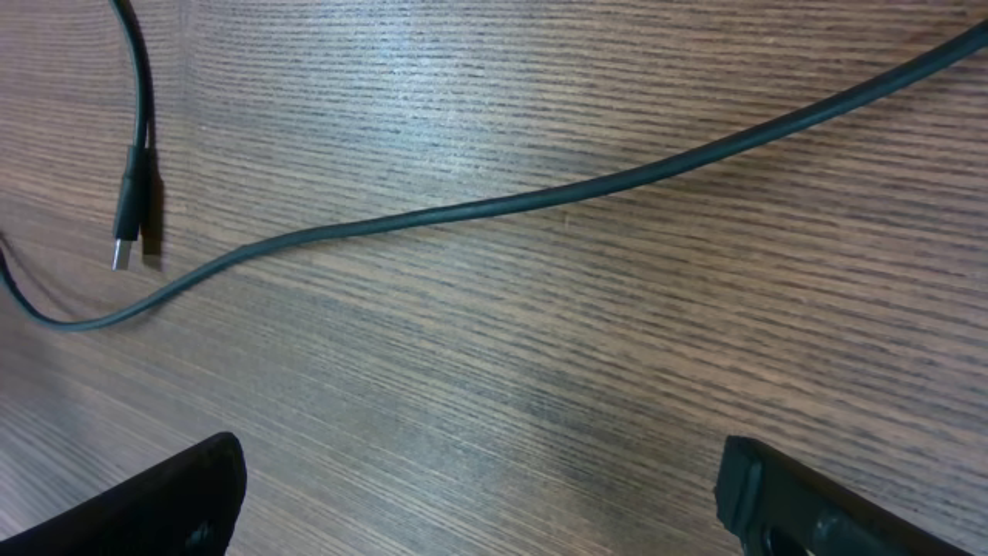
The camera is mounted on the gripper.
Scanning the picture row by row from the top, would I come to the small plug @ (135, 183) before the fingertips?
Yes.

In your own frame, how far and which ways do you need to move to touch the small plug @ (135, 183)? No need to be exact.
140 mm to the left, 24 mm up and 119 mm forward in the gripper frame.

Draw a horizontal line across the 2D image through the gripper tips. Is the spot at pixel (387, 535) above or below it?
The spot at pixel (387, 535) appears below the gripper tips in the 2D image.

